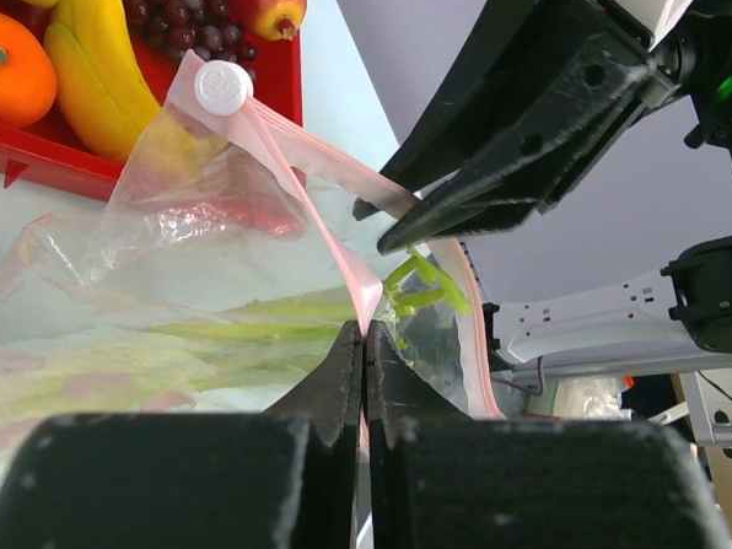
[request] the depth at the surface at (340, 386)? Give it in inches.
[reply] 3.7 in
[request] Which would the camera see as farther away: the surface at (52, 222) or the surface at (590, 446)?
[reply] the surface at (52, 222)
[request] Compute the depth of the surface at (576, 175) in camera coordinates. Give it in inches.
[reply] 9.0 in
